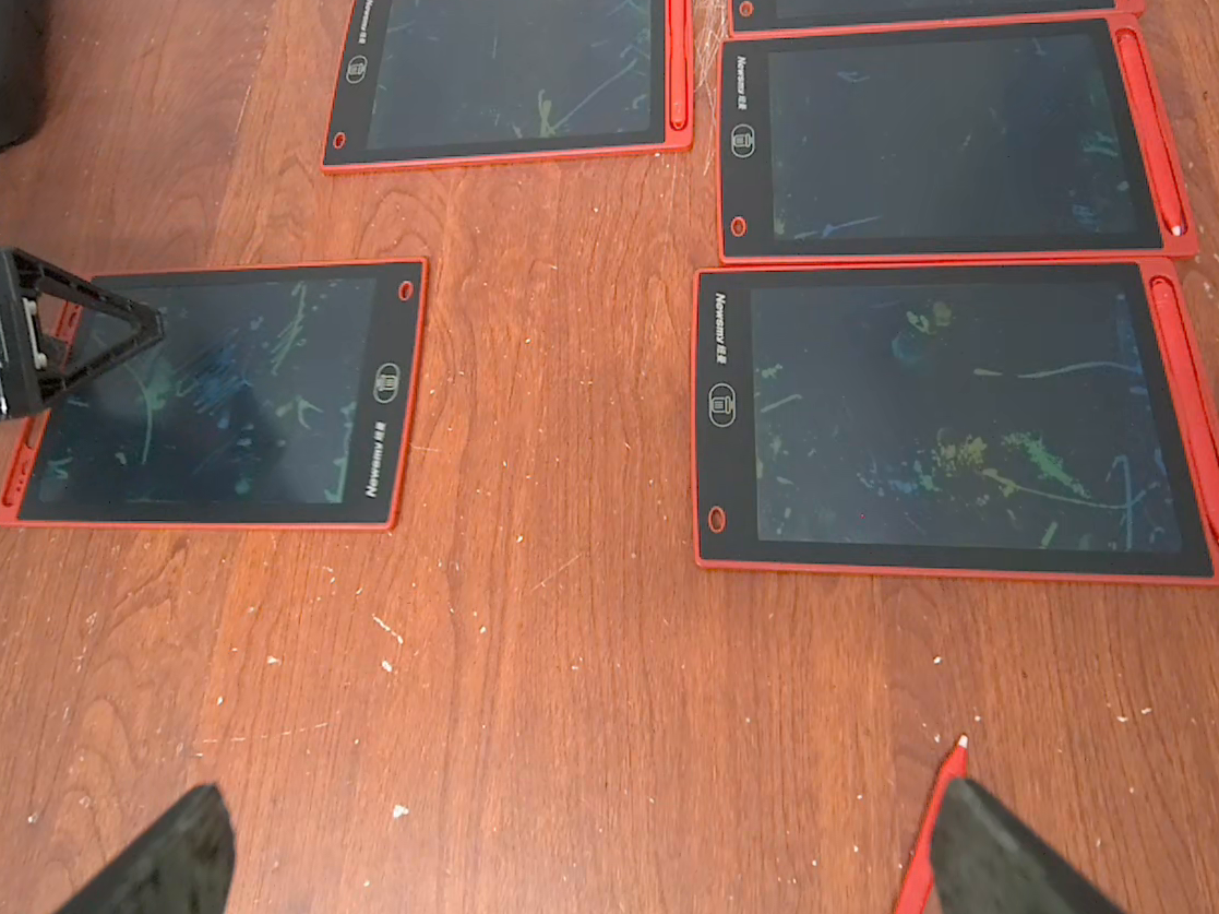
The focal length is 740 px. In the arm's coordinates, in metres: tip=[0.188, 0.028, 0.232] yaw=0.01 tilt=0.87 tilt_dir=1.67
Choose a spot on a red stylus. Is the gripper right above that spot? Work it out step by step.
Red stylus: at (912, 900)
Where the gripper would land: (650, 776)
Offset right in the image ≈ 0.097 m
Offset up in the image ≈ -0.038 m
Image right, in the arm's axes = (cos(yaw), sin(yaw)) = (cos(0.01), sin(0.01)) = (1.000, 0.010)
Image up, in the arm's axes = (-sin(yaw), cos(yaw)) = (-0.010, 1.000)
Move = offset right × image right + offset up × image up = 0.097 × (1.000, 0.010) + (-0.038) × (-0.010, 1.000) = (0.097, -0.037) m
New position = tip + move = (0.188, 0.028) + (0.097, -0.037) = (0.285, -0.009) m
Distance to move = √(0.097² + (-0.037)²) = 0.104 m
Lined up (within 0.02 m)? 0.104 ≥ 0.02, so no
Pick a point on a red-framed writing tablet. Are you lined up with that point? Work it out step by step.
Red-framed writing tablet: at (220, 394)
Where the gripper would land: (650, 776)
Offset right in the image ≈ -0.218 m
Offset up in the image ≈ 0.167 m
Image right, in the arm's axes = (cos(yaw), sin(yaw)) = (cos(0.01), sin(0.01)) = (1.000, 0.010)
Image up, in the arm's axes = (-sin(yaw), cos(yaw)) = (-0.010, 1.000)
Move = offset right × image right + offset up × image up = -0.218 × (1.000, 0.010) + 0.167 × (-0.010, 1.000) = (-0.220, 0.165) m
New position = tip + move = (0.188, 0.028) + (-0.220, 0.165) = (-0.032, 0.193) m
Distance to move = √((-0.220)² + 0.165²) = 0.275 m
Lined up (within 0.02 m)? 0.275 ≥ 0.02, so no
